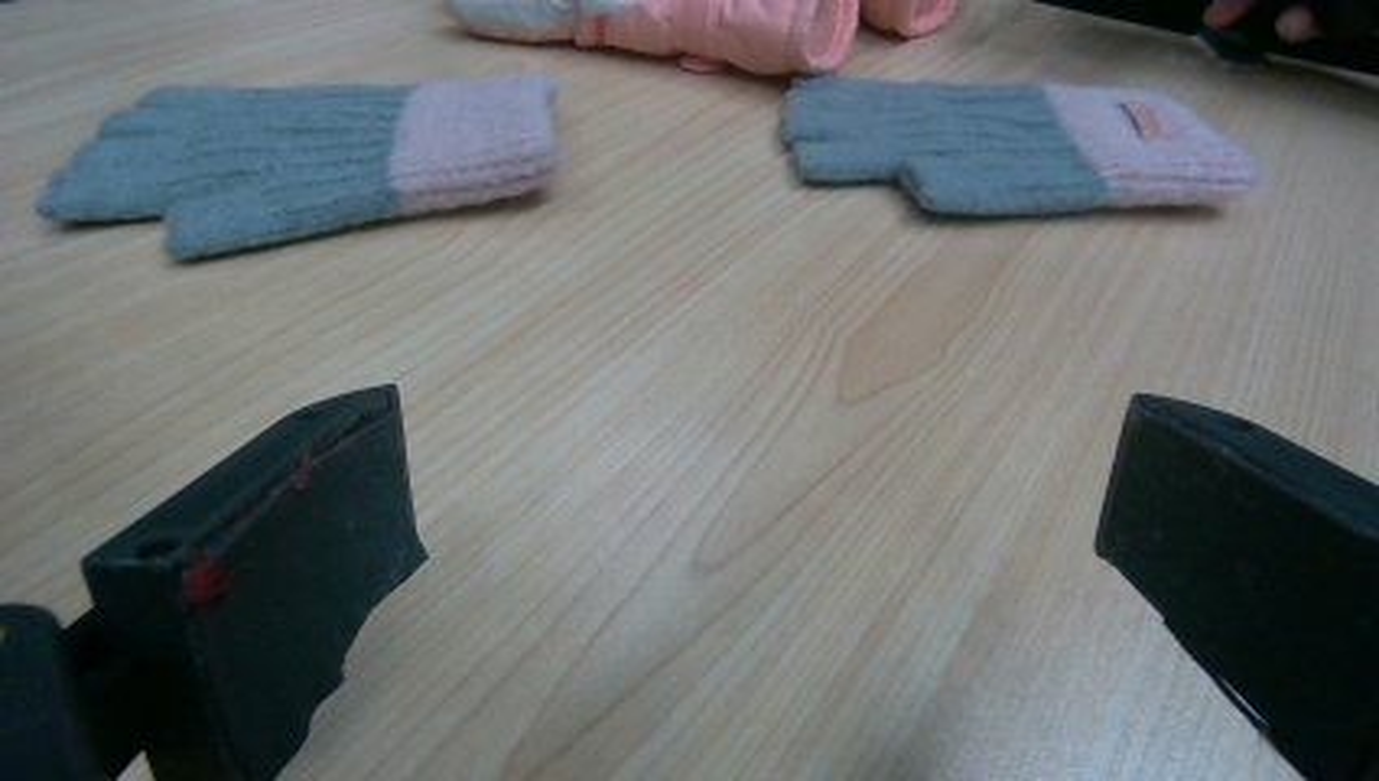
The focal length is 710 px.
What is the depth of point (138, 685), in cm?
5.7
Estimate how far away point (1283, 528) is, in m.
0.065
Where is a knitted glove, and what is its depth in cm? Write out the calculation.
Location: (261, 167)
Edge pixels: (52, 178), (559, 159)
Size in the image = √((559 − 52)² + (178 − 159)²) = 507 px
True size ≈ 15.9 cm
Distance = focal length × true size ÷ size in the image = 710 × 15.9 ÷ 507 = 22.3 cm
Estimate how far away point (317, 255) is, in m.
0.211
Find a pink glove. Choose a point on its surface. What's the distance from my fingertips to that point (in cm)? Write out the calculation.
Where the fingertips would meet: at (749, 437), depth ≈ 11.4 cm
Pink glove: at (772, 37), depth ≈ 28.7 cm
Forward = object depth − fingertip depth = 28.7 − 11.4 = 17.3 cm
Right of the fingertips ≈ 2.4 cm
Down from the fingertips ≈ -15.2 cm
Straight-line distance = √(forward² + right² + down²) = √(17.3² + 2.4² + (-15.2)²) = 23.2 cm
